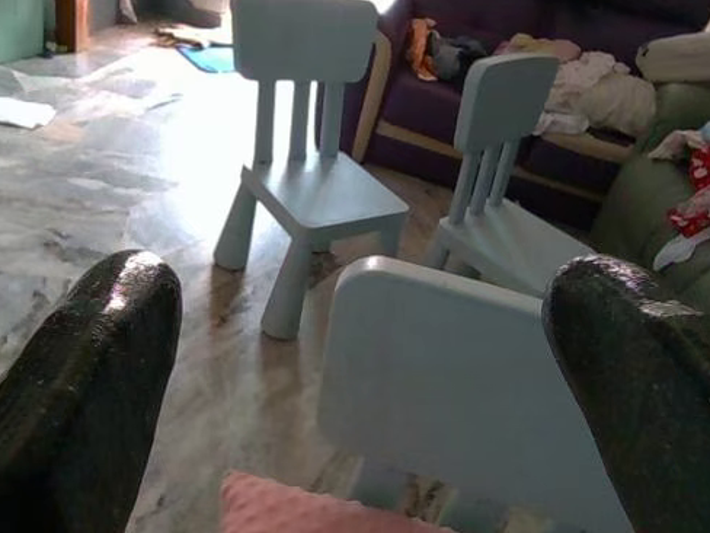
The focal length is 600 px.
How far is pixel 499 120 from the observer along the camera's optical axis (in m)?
1.235

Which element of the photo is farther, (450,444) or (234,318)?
(234,318)

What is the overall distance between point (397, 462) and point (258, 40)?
94.0 centimetres

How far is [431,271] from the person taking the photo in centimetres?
47.7

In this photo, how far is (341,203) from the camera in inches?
50.20

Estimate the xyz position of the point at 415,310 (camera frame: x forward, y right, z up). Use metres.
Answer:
(0.470, 0.046, -0.035)

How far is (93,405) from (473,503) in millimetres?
546

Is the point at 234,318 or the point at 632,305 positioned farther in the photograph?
the point at 234,318

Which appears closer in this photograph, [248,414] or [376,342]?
[376,342]

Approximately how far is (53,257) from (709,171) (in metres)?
1.520

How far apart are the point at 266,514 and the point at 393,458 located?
0.395ft

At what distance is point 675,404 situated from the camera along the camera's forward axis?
0.247 feet

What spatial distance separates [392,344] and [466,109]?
77.1cm

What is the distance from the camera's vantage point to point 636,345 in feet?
0.258

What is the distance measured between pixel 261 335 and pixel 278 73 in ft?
1.878

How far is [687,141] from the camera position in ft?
4.940

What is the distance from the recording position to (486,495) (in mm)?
541

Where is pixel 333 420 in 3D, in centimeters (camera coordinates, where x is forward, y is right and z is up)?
(52.8, -2.0, -13.6)

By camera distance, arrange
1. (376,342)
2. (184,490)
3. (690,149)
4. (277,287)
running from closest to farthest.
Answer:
(376,342)
(184,490)
(277,287)
(690,149)

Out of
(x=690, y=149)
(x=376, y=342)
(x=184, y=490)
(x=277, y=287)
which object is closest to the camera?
(x=376, y=342)

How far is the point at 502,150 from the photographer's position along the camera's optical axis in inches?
54.88

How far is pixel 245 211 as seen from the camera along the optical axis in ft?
4.514

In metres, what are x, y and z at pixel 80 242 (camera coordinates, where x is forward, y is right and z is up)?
(1.397, -0.666, 0.058)
